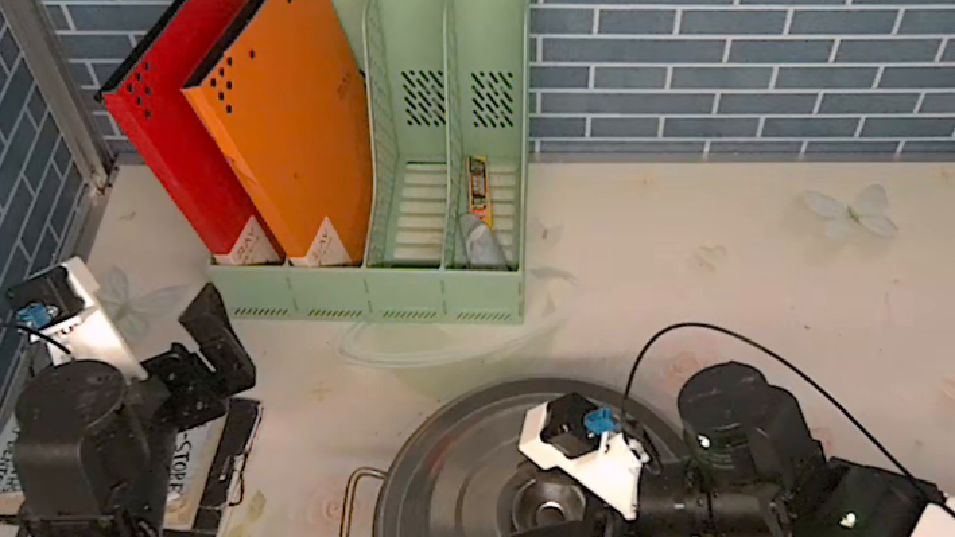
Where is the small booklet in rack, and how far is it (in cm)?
(484, 248), 111.9 cm
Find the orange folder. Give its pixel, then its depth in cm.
(278, 101), 91.7 cm
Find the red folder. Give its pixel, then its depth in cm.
(148, 100), 88.7 cm
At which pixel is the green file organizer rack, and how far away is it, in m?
(449, 189), 1.163 m
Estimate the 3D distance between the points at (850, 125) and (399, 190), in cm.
56.4
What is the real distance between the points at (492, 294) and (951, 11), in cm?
60.1
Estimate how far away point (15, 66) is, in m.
1.091
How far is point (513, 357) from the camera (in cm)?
104.9
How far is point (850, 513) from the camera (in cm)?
58.7
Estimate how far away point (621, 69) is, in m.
1.159
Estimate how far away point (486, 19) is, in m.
1.065
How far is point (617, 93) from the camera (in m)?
1.187
